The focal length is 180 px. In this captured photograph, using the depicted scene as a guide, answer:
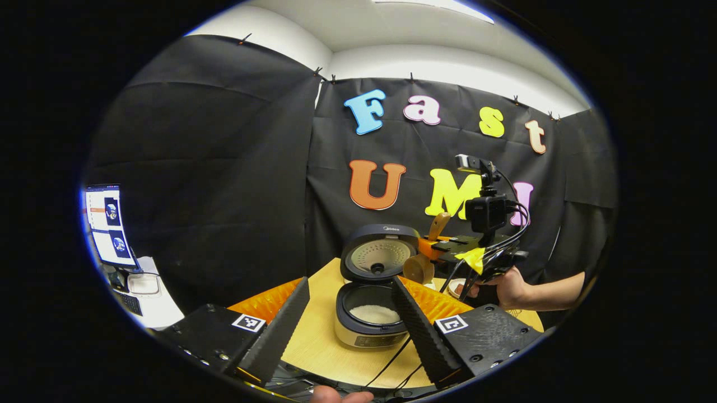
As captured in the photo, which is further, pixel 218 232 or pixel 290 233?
pixel 290 233

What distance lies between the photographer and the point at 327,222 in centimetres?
106.2

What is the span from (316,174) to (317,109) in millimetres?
489

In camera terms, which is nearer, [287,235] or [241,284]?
[241,284]

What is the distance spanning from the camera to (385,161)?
0.956m

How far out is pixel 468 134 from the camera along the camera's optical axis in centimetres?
80.2

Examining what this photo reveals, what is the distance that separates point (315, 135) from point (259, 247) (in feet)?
2.620

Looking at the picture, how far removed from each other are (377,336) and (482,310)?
340 millimetres

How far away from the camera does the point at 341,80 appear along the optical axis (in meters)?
0.945

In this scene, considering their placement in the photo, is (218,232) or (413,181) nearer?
(218,232)

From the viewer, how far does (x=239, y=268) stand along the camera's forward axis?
0.697m

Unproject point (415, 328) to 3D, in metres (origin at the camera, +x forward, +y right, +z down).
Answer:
(0.079, 0.035, 0.085)

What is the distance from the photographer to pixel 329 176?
3.351 ft

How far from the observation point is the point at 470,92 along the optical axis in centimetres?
73.6

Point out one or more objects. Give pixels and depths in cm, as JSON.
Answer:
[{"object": "rice cooker", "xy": [369, 313], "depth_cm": 46.3}]

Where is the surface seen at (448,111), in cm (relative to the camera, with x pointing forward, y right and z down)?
(81.6, 53.5, -62.1)

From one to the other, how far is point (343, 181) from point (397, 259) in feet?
2.176

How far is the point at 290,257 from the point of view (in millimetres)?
981
